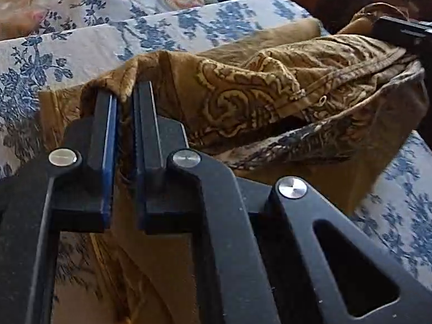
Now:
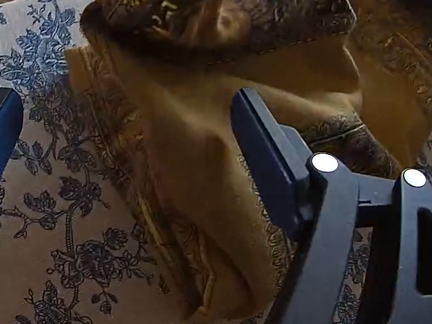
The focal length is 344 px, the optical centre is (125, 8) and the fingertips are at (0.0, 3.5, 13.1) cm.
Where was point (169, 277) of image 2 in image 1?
[103, 287]
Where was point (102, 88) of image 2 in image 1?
[66, 127]
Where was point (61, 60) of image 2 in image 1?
[35, 99]
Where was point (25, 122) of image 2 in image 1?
out of view
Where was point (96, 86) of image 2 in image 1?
[60, 124]
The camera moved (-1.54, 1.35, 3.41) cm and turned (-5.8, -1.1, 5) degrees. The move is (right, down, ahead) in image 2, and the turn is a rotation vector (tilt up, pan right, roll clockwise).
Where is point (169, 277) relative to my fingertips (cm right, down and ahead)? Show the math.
Match in image 1: (103, 287)
Lens distortion: too large to triangulate
Depth ~ 11.8 cm
Right of the camera ~ 2.0 cm
Down from the camera ~ 12.1 cm
Offset = (right, down, depth) - fingertips = (2.0, 12.1, 11.8) - (0.0, 3.5, 13.1) = (2.0, 8.6, -1.3) cm
Between the fingers? no
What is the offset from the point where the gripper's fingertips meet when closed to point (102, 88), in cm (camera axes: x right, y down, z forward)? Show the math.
Match in image 1: (66, 127)
Lens distortion: too large to triangulate
Depth ~ 17.5 cm
Right of the camera = (x - centre x) * depth / focal length = (102 - 125) * 17.5 / 344 = -1.2 cm
Down from the camera = (y - centre y) * depth / focal length = (88 - 8) * 17.5 / 344 = 4.1 cm
Offset = (right, down, depth) - fingertips = (-1.2, 4.1, 17.5) - (0.0, 3.5, 13.1) = (-1.2, 0.6, 4.4) cm
Between the fingers? no
